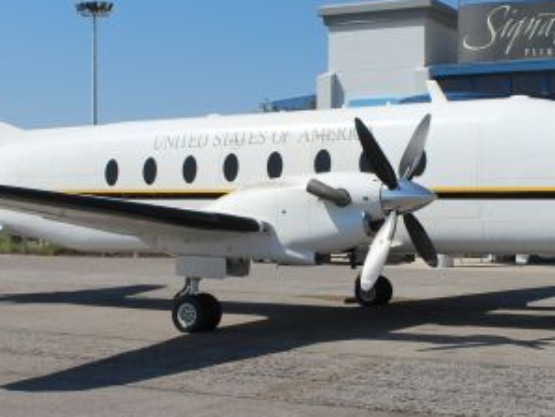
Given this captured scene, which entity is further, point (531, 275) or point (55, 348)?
point (531, 275)

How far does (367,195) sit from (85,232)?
20.3 feet

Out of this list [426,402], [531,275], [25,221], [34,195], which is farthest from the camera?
[531,275]

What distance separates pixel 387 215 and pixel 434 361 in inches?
99.6

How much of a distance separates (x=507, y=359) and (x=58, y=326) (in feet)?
24.8

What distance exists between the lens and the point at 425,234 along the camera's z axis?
565 inches

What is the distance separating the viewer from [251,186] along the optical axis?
15.8 meters

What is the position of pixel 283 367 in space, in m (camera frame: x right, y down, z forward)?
(0.07, 1.92, 11.55)

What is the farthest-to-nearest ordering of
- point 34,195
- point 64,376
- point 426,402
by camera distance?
point 34,195
point 64,376
point 426,402

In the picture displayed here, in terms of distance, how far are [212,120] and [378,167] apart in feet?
16.3

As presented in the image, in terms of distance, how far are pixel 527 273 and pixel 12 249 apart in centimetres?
2431

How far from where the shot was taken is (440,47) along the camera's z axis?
150 feet

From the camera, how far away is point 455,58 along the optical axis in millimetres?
47008

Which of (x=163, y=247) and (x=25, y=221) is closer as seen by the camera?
(x=163, y=247)

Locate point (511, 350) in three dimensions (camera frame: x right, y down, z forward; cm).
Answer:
(310, 188, 1261)

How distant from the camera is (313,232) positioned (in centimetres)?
1387

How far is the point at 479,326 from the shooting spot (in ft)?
50.4

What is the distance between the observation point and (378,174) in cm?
1365

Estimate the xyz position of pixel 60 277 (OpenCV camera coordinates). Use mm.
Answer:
(-6060, 1937, 26953)

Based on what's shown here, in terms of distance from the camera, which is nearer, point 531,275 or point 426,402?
point 426,402

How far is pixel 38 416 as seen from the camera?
8.98 m

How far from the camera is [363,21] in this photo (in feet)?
147

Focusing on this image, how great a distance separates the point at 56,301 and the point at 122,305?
172 cm
